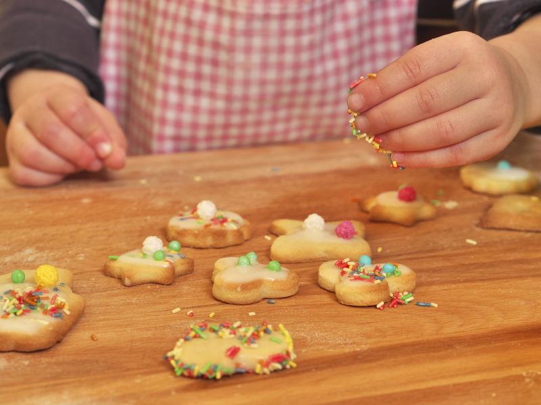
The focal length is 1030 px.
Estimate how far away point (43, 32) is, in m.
0.691
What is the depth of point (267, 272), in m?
0.485
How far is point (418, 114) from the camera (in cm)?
50.9
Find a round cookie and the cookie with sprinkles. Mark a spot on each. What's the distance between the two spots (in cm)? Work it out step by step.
Round cookie: pixel (364, 281), depth ≈ 47.8 cm
Cookie with sprinkles: pixel (231, 349), depth ≈ 42.7 cm
Difference in the image plane ≈ 6.5 cm
Depth difference = 47.8 - 42.7 = 5.1 cm
Total distance = √(difference in the image plane² + depth difference²) = √(6.5² + 5.1²) = 8.3 cm
